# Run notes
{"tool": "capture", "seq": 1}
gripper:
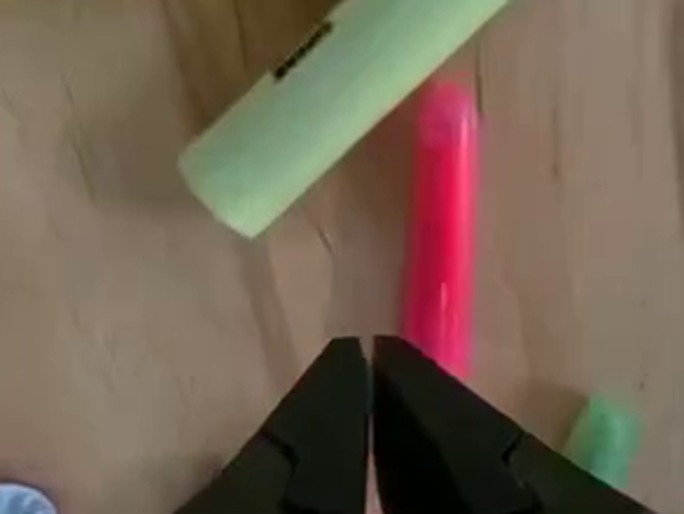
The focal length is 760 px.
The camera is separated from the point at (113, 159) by 12.9 centimetres.
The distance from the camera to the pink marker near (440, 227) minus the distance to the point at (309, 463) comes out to 6.8 centimetres.
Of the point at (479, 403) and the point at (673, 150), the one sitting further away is the point at (673, 150).
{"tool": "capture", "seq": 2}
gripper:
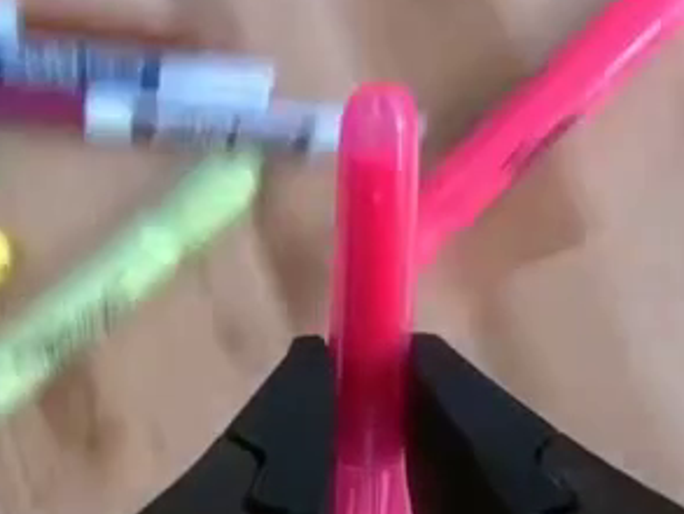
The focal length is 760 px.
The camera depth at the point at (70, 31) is 20.2 centimetres.
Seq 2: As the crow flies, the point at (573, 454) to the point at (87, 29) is 18.0 centimetres.
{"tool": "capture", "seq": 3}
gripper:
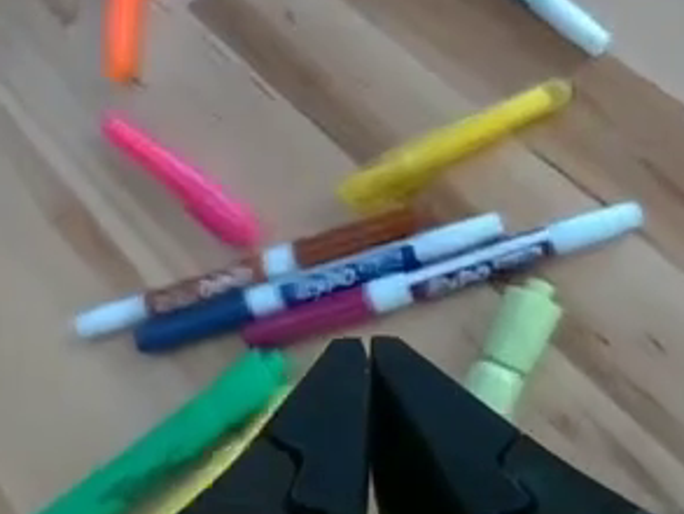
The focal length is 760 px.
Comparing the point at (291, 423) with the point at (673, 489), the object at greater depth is the point at (673, 489).
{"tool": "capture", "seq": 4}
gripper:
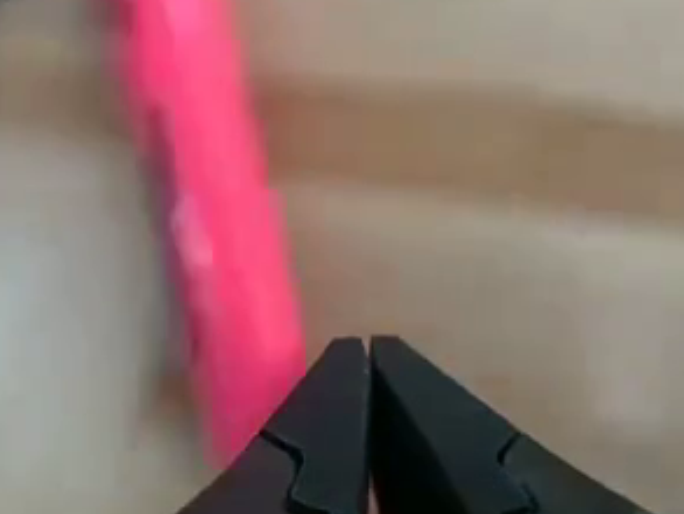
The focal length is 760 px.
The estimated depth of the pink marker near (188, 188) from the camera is 11.5 centimetres.
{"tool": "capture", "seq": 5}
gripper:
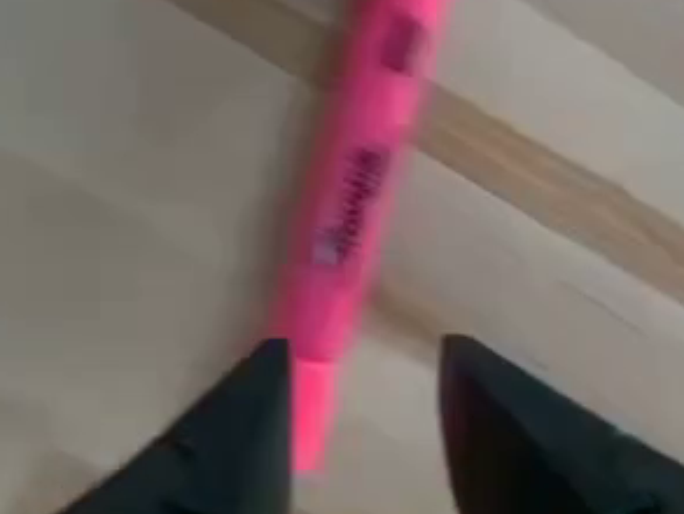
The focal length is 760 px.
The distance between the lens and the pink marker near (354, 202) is 16.8 centimetres.
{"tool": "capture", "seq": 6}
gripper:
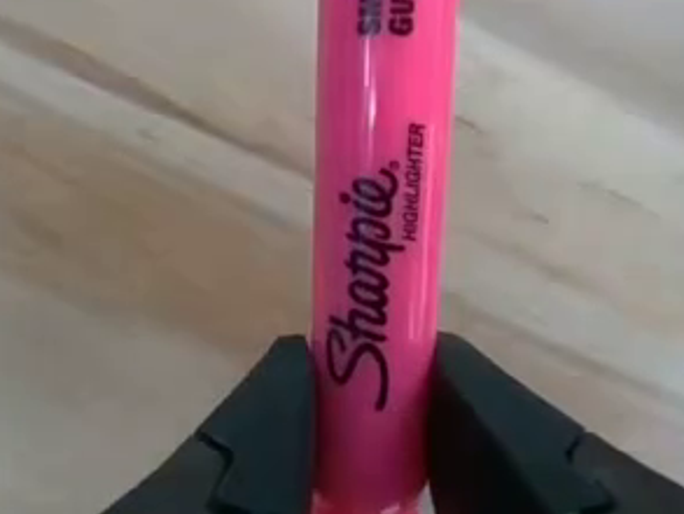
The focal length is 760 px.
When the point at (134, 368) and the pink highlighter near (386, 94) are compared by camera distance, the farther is the point at (134, 368).
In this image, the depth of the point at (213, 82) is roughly 15.7 centimetres.
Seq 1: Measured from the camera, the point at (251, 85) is 12.6 centimetres away.
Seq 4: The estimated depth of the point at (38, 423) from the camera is 12.6 centimetres.
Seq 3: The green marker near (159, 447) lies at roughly 25.5 centimetres from the camera.
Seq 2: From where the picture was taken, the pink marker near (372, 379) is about 9.5 centimetres away.
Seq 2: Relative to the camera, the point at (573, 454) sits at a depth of 7.1 centimetres.
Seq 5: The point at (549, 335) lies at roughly 18.9 centimetres from the camera.
